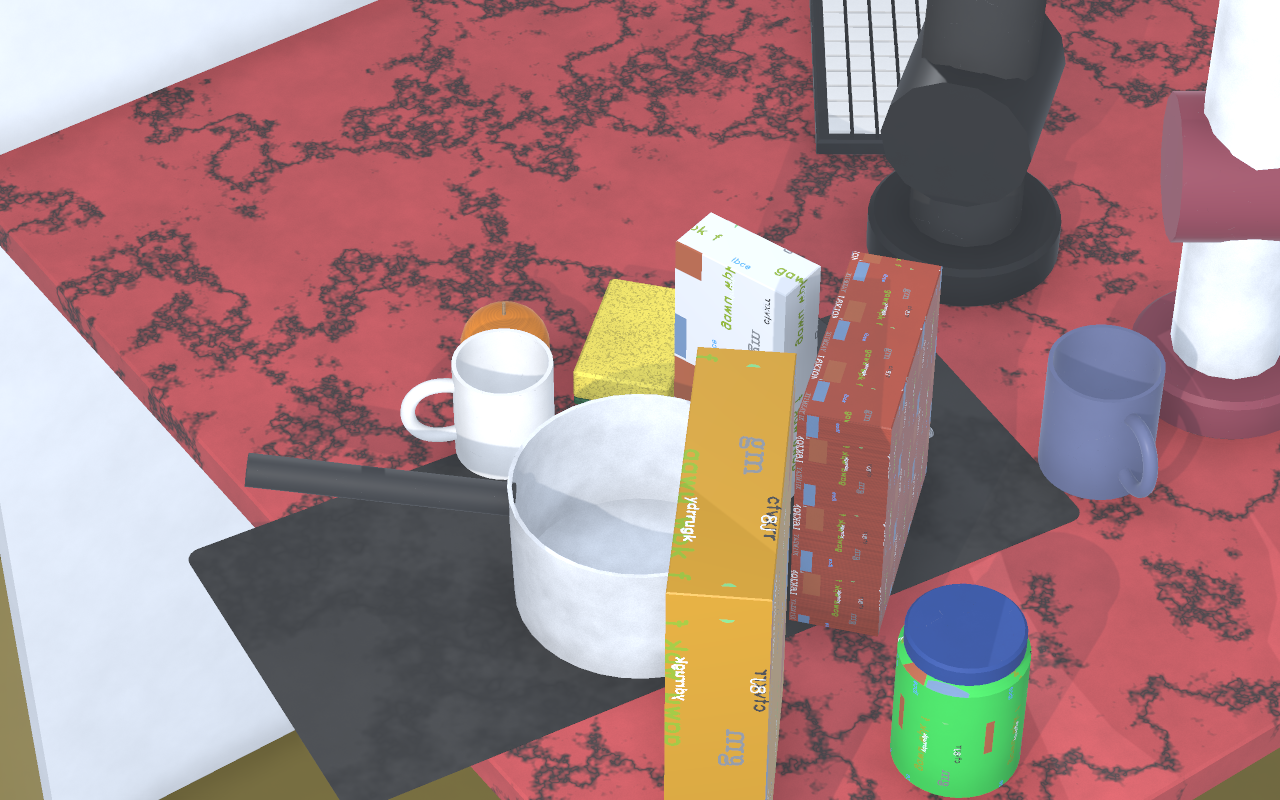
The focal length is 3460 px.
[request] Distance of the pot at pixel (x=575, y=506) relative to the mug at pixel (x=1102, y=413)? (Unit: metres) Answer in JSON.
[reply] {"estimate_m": 0.36}
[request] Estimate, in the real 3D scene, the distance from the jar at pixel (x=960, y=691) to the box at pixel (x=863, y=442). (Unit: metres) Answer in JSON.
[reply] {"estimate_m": 0.17}
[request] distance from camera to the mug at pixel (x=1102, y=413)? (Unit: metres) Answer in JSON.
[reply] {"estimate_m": 2.29}
